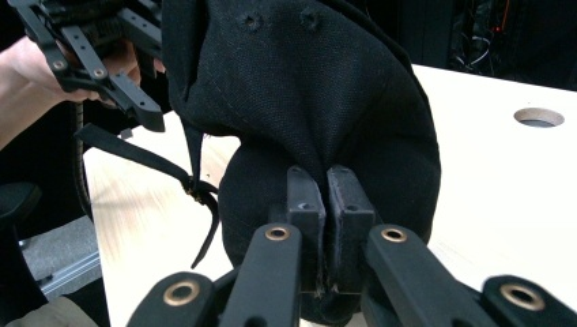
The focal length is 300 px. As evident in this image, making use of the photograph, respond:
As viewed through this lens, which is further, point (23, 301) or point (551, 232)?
point (23, 301)

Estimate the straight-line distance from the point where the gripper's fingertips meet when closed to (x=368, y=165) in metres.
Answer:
0.023

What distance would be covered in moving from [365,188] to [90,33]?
227 millimetres

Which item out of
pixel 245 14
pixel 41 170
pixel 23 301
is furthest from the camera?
pixel 41 170

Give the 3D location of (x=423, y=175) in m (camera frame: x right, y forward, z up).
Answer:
(0.056, 0.121, -0.005)

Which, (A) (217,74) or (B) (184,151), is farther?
(B) (184,151)

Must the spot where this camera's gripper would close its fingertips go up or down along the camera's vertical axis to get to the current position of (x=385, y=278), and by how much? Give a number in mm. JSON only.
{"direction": "down", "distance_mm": 17}

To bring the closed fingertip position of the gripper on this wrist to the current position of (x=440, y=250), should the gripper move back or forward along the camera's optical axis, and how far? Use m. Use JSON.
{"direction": "forward", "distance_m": 0.144}

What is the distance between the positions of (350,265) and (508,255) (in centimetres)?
23.6

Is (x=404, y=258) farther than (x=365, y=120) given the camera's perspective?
No

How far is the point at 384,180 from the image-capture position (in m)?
0.116

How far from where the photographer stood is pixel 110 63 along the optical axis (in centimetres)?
25.6

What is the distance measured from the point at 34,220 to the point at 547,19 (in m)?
2.334

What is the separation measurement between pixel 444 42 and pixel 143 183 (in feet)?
4.464

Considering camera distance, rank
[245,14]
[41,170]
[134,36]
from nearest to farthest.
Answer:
[245,14]
[134,36]
[41,170]

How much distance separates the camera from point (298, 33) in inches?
3.57

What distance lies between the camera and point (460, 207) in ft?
0.937

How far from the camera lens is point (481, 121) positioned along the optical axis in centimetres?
38.5

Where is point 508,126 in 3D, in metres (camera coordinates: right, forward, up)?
(0.275, 0.367, 0.046)

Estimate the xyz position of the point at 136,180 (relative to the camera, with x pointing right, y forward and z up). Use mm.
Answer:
(-233, 454, -27)

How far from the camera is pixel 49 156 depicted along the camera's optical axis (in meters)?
1.104

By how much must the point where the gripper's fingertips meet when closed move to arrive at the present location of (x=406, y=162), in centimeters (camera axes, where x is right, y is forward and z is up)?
(3.8, 0.6, 0.7)

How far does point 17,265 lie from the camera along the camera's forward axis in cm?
44.2

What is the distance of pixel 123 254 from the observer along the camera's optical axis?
0.335m

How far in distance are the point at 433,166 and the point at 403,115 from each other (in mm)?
31

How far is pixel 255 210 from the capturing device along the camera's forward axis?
0.111 metres

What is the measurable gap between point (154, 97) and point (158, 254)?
1.034m
